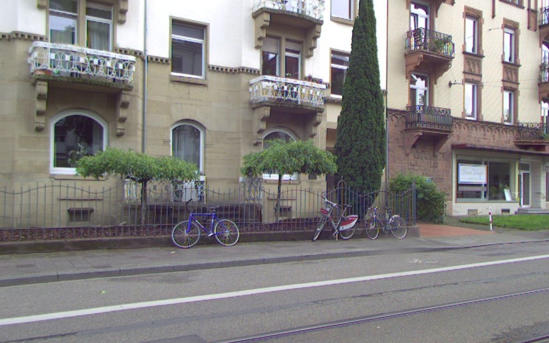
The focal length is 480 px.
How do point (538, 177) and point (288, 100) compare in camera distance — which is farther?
point (538, 177)

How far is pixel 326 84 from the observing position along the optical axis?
70.2ft

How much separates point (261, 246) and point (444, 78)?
18621 mm

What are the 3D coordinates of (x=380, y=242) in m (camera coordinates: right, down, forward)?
(2.65, 1.72, 12.06)

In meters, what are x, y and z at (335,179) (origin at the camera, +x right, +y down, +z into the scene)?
(1.94, 0.24, 15.46)

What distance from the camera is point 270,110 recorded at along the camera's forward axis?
19.4m

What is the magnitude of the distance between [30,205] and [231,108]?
790cm

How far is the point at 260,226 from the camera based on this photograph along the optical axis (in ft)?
40.7

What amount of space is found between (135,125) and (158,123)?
91 cm

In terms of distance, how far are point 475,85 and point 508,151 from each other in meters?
4.53

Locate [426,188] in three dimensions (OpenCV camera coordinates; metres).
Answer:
(6.52, 0.70, 20.77)

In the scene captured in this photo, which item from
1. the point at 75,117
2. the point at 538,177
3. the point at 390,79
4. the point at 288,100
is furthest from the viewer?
the point at 538,177

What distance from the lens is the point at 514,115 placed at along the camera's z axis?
28829 millimetres

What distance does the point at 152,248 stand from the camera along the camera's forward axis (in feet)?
32.7

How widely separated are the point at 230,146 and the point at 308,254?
9.20 m

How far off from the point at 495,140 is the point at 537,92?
5.03 meters

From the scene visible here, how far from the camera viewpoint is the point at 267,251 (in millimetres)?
10124

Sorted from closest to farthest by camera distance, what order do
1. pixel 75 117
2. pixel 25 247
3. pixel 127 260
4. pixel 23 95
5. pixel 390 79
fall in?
1. pixel 127 260
2. pixel 25 247
3. pixel 23 95
4. pixel 75 117
5. pixel 390 79

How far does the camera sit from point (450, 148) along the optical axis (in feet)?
84.2

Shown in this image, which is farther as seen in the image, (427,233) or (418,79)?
(418,79)

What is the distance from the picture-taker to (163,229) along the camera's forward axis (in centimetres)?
1109

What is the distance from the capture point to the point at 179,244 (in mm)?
10674

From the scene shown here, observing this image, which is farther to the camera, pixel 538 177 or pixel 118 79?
pixel 538 177
